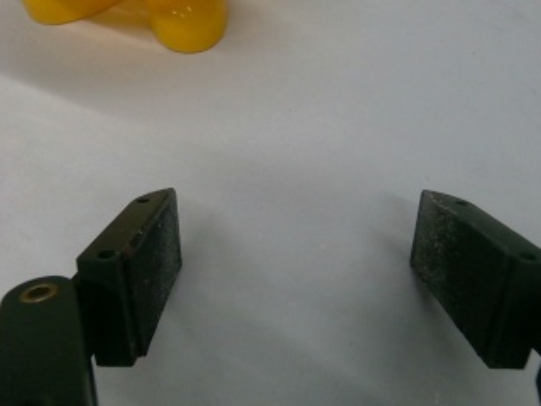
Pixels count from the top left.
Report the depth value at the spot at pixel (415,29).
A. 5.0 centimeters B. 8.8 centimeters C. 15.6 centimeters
C.
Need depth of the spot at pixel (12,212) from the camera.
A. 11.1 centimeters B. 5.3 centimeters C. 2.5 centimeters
A.
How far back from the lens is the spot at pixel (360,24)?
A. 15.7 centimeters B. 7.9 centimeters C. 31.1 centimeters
A.
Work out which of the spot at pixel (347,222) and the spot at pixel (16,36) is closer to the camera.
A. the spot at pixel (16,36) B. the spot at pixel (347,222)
B.
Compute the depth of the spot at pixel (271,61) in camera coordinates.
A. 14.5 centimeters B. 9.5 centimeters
A.
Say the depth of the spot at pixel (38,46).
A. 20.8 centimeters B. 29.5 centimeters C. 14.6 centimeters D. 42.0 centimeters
C.
